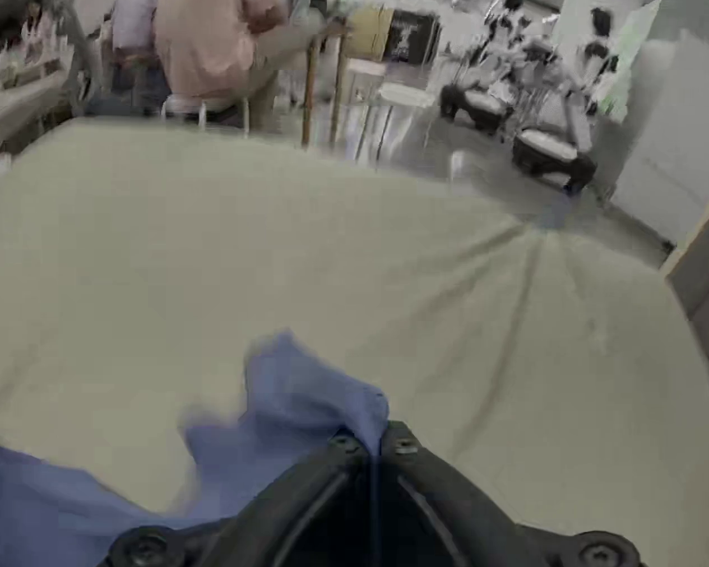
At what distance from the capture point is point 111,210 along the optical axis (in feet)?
1.414

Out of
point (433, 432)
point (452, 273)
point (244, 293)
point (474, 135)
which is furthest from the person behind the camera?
point (474, 135)

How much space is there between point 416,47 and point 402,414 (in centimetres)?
701.1

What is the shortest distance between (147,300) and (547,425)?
479mm

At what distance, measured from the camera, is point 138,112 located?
3.768ft

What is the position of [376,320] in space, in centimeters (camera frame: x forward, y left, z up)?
(36.1, -2.5, -4.2)

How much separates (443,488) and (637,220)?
3081mm

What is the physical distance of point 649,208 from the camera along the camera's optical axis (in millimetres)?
1836

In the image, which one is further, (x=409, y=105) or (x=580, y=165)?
(x=580, y=165)

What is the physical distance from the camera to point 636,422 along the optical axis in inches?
11.31

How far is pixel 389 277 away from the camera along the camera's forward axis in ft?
1.362

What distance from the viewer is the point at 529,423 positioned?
0.946 feet

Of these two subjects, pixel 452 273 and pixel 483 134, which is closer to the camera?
pixel 452 273

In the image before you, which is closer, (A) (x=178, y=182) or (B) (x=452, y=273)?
(B) (x=452, y=273)

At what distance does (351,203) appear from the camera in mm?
530

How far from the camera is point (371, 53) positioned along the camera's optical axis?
531.1 cm

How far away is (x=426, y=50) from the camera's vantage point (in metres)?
5.198

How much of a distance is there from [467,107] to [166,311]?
3.220m

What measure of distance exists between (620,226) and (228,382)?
2.903 metres

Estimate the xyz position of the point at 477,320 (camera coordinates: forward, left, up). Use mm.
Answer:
(383, -155, -47)

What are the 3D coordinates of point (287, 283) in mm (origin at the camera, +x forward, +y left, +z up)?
(380, 81, 0)

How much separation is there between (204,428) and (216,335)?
0.103 metres

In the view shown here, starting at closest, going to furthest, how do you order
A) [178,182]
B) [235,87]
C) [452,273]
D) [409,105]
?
1. [452,273]
2. [178,182]
3. [235,87]
4. [409,105]
